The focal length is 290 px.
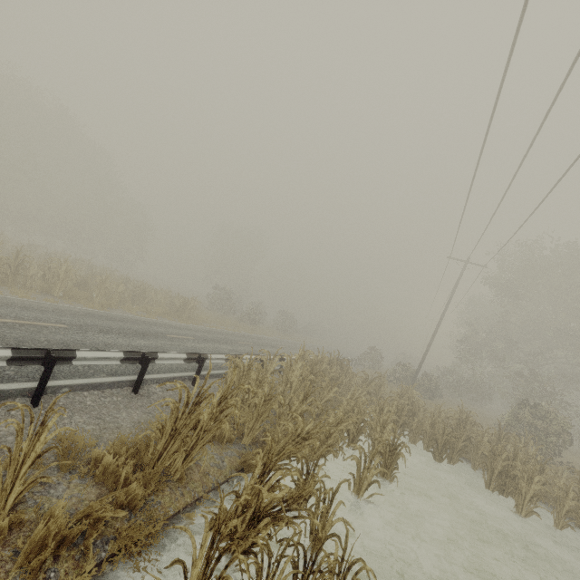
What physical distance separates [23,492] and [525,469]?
38.0ft

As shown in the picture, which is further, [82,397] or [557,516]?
[557,516]

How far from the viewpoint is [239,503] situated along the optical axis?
10.2 ft

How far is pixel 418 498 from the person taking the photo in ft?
26.8

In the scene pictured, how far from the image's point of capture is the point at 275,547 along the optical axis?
15.9 ft

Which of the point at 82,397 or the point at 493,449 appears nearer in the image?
the point at 82,397

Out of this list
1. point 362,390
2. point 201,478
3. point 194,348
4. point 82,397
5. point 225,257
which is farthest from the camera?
point 225,257

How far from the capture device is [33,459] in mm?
3057

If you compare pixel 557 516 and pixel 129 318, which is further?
pixel 129 318

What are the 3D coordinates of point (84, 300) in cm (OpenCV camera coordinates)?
(-1073, 54, 1516)

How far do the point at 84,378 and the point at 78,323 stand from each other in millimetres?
4396

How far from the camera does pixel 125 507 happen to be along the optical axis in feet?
12.0

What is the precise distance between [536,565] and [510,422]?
410 inches

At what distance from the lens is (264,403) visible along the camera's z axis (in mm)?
6312

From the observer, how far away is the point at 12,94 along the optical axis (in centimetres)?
2912

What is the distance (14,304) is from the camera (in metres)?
9.54

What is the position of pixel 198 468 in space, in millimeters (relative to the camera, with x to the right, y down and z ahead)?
(-1574, 3046, 4961)

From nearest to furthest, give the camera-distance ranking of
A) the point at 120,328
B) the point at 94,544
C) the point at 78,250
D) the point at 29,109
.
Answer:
the point at 94,544 → the point at 120,328 → the point at 29,109 → the point at 78,250

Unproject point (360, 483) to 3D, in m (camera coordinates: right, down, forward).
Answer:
(1.53, 4.20, 6.30)

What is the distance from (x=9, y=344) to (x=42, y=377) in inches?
93.6

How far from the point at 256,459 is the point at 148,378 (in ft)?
12.0
